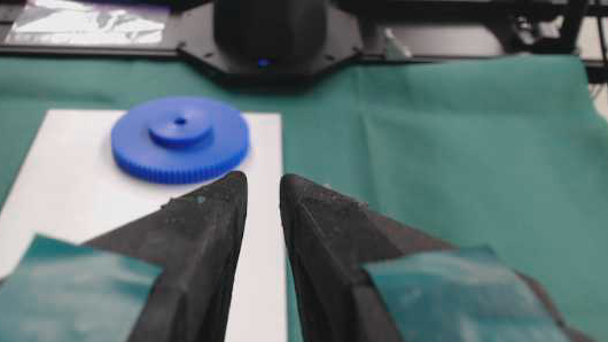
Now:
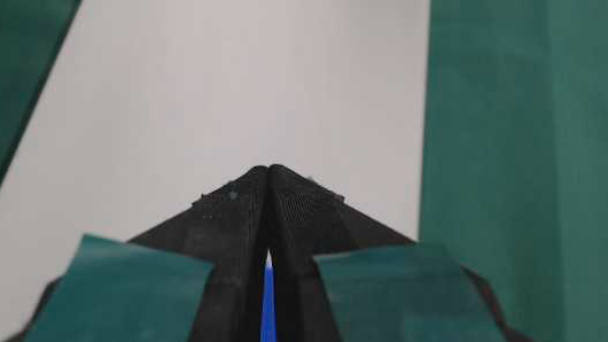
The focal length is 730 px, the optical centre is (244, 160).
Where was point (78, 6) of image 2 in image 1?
out of view
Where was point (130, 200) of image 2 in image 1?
out of view
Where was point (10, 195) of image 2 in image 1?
out of view
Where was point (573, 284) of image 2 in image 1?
out of view
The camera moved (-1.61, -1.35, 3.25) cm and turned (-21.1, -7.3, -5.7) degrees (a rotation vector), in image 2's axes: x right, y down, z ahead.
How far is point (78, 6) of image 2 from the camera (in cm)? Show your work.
In image 1: out of view, so can't triangulate
Estimated depth ≈ 44.2 cm
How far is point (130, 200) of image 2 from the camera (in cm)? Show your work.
In image 1: out of view, so can't triangulate
Estimated depth ≈ 36.6 cm
